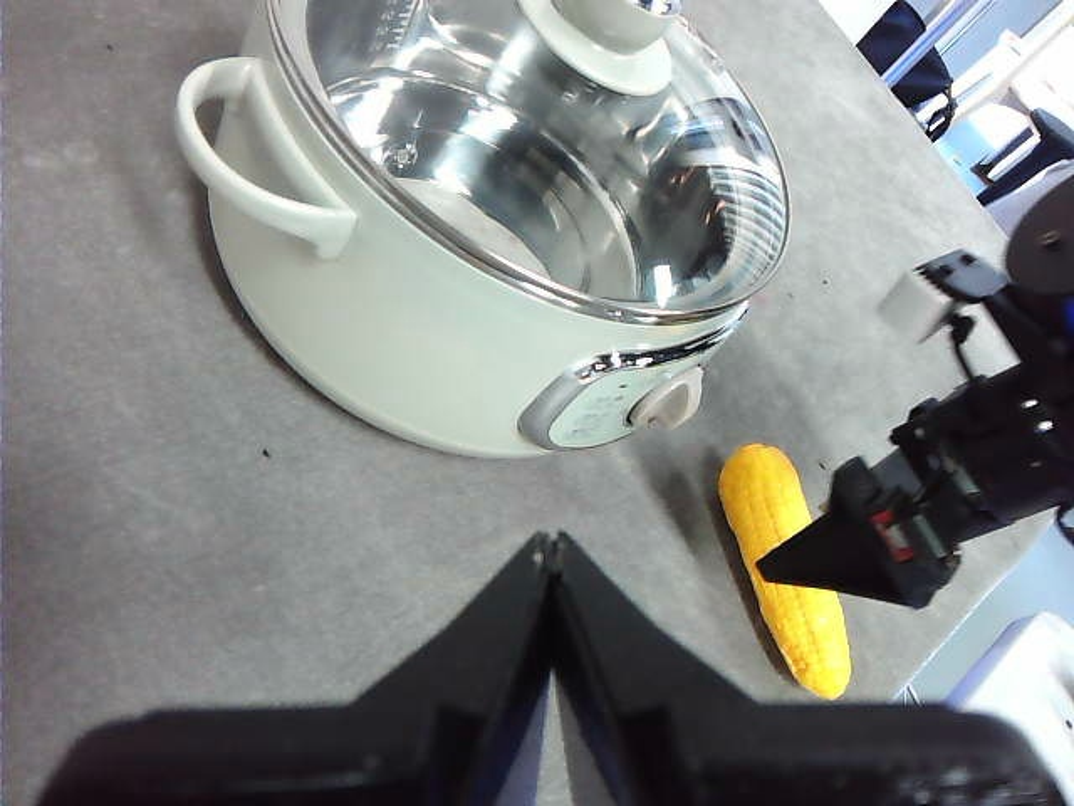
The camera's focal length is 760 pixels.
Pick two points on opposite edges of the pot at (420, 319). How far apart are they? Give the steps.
True span ~ 25.3 cm
Edge pixels: (212, 229), (787, 229)
Span in pixels = 787 - 212 = 575 px
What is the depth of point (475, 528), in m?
0.359
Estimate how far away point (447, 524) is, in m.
0.353
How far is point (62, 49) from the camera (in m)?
0.383
